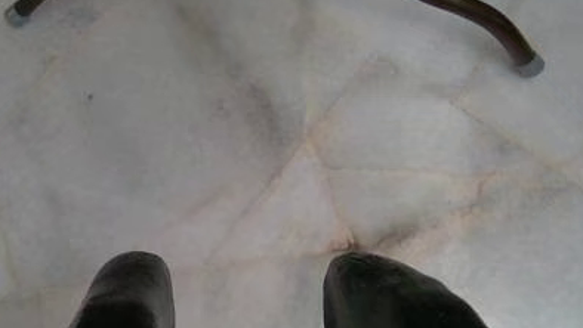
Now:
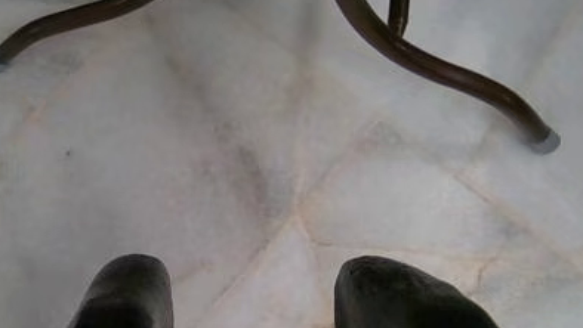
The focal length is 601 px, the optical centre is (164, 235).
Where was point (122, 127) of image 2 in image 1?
[139, 71]
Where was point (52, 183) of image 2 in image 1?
[75, 125]
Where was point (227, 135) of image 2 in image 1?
[238, 73]
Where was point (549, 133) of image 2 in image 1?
[535, 57]
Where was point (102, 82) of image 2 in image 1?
[118, 31]
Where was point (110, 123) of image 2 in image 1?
[127, 68]
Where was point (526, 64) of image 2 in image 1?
[508, 0]
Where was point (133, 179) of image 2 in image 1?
[153, 117]
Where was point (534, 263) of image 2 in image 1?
[529, 176]
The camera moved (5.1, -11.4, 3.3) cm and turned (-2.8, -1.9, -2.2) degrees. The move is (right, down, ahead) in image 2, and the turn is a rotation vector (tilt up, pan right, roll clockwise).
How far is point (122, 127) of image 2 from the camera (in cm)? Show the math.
In image 1: (139, 71)
Lens distortion: small
With the camera's turn undone = (139, 71) rotated by (2.8, 1.9, 2.2) degrees = (166, 39)
Disparity in y = 39 − 127 = -88 px
Pixels from centre = 39 − 235 = -196 px
Depth = (focal length × move down − pixels from centre × move ahead) / disparity = (601 × (-11.4) − (-196) × 3.3) / (-88) = (-6851.4 − (-646.8)) / (-88) = -6204.6 / (-88) = 70.5 cm
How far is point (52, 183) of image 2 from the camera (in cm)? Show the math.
In image 1: (75, 125)
Lens distortion: small
With the camera's turn undone = (75, 125) rotated by (2.8, 1.9, 2.2) degrees = (99, 92)
Disparity in y = 92 − 183 = -91 px
Pixels from centre = 92 − 235 = -143 px
Depth = (focal length × move down − pixels from centre × move ahead) / disparity = (601 × (-11.4) − (-143) × 3.3) / (-91) = (-6851.4 − (-471.9)) / (-91) = -6379.5 / (-91) = 70.1 cm
